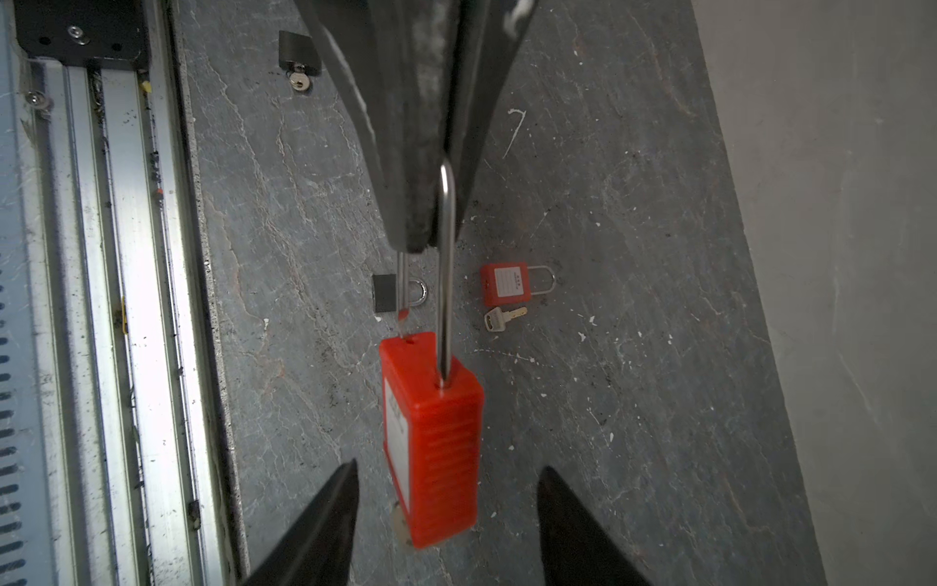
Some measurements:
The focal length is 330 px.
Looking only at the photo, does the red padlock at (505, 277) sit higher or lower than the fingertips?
Higher.
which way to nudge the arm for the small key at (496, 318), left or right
Right.
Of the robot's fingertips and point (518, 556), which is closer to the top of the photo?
The robot's fingertips.
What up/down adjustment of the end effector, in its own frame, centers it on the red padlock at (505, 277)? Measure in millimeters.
Down by 49 millimeters.
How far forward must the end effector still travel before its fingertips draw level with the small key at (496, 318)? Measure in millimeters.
232 millimeters.
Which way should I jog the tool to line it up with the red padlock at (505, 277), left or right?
Right.
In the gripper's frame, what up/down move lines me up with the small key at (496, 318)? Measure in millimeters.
Down by 89 millimeters.
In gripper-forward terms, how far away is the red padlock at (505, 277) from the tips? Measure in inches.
9.4 inches.
